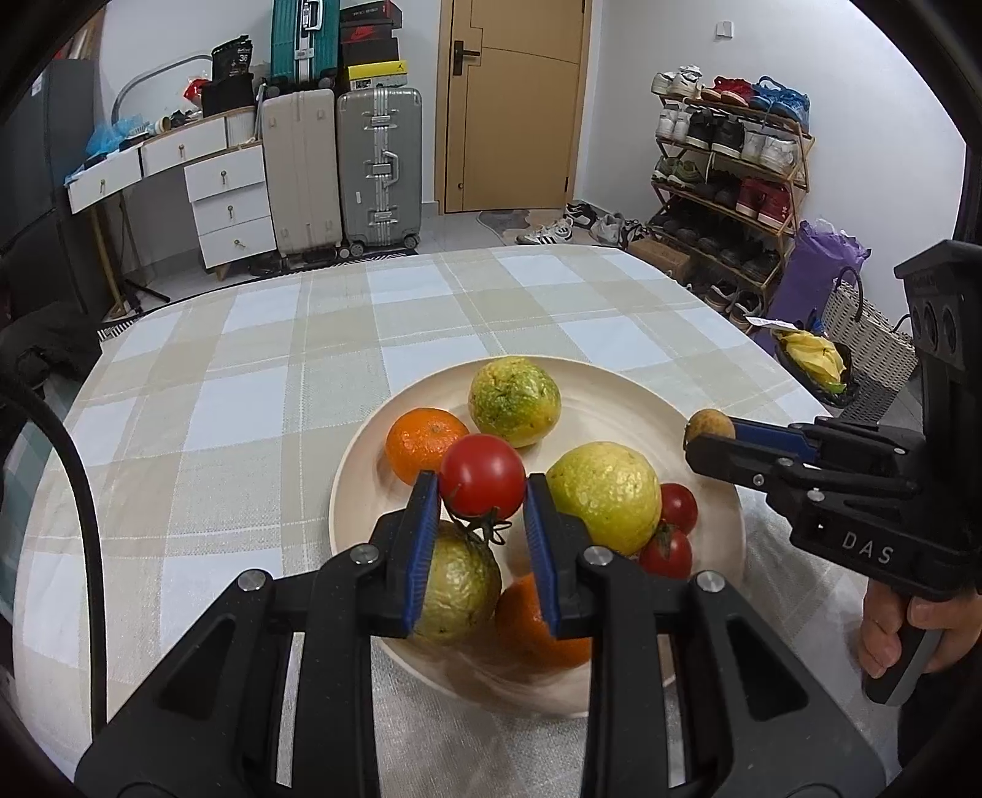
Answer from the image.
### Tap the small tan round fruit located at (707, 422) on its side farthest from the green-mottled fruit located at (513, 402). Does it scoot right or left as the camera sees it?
left

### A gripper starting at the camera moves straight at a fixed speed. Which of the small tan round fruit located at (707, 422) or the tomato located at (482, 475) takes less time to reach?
the tomato

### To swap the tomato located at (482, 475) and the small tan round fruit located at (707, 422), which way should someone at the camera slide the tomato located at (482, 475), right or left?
right

